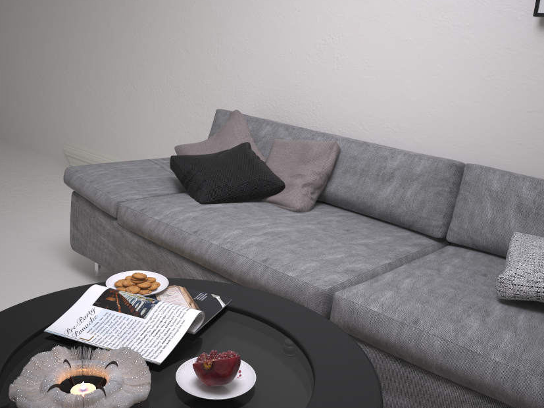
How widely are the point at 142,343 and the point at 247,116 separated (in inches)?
76.6

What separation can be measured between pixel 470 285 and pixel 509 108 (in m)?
0.97

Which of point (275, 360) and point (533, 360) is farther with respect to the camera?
point (533, 360)

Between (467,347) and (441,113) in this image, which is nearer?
(467,347)

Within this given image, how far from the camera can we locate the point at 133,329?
1380 mm

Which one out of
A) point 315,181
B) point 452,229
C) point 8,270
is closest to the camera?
point 452,229

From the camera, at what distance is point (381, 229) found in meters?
2.40

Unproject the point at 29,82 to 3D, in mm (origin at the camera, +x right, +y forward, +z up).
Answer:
(-2121, 5165, 1063)

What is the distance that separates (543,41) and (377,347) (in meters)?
1.48

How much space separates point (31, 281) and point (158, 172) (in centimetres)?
74

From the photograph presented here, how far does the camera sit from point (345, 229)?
233 cm

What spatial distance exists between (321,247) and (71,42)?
11.2 feet

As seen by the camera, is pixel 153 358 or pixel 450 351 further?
pixel 450 351

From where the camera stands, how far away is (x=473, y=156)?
2582mm

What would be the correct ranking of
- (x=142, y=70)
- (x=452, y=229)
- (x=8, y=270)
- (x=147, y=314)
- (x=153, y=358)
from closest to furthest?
(x=153, y=358) → (x=147, y=314) → (x=452, y=229) → (x=8, y=270) → (x=142, y=70)

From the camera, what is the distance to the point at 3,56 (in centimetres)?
541

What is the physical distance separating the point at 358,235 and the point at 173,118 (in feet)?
6.77

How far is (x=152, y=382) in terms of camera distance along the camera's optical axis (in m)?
1.23

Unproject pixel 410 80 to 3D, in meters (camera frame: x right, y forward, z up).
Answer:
(0.66, 2.74, 0.59)

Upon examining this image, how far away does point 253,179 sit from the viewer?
2547 mm

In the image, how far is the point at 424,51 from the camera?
2.67m

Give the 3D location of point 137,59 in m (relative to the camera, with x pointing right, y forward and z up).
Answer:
(-0.95, 4.11, 1.02)

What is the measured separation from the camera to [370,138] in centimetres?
293
